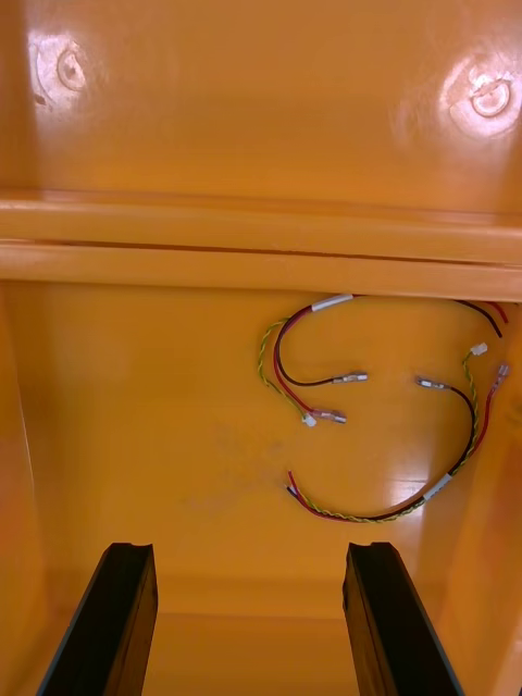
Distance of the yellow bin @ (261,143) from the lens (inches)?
Roughly 8.6 inches.
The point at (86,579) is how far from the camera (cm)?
Roughly 31.5 centimeters.
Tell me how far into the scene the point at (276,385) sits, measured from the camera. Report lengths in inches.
Roughly 10.4 inches.
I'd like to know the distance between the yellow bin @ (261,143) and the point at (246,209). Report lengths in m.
Roughly 0.066 meters.
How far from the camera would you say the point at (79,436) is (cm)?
Roughly 27.6 centimeters.
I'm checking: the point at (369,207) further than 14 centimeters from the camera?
Yes.
